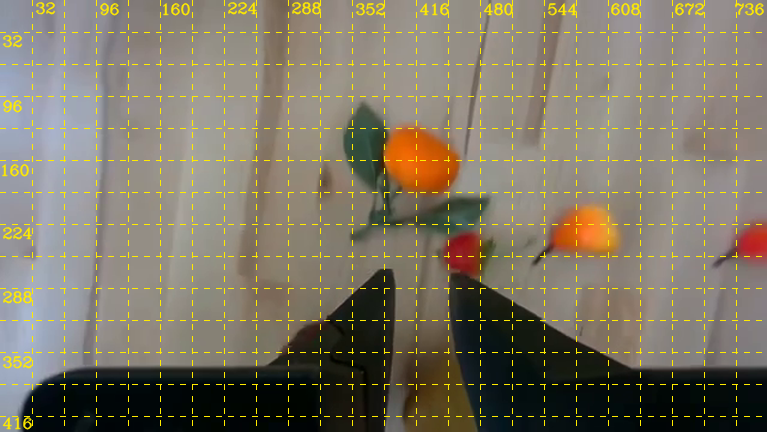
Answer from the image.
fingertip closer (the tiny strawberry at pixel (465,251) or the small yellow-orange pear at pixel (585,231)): The tiny strawberry
